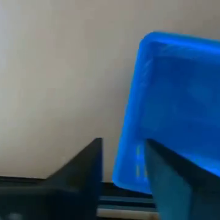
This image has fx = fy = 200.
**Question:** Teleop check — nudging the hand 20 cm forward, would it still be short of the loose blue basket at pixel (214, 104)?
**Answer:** nope

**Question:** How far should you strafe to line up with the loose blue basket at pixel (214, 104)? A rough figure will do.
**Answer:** To be in line with the loose blue basket at pixel (214, 104), the fingertips should slide 11 cm right.

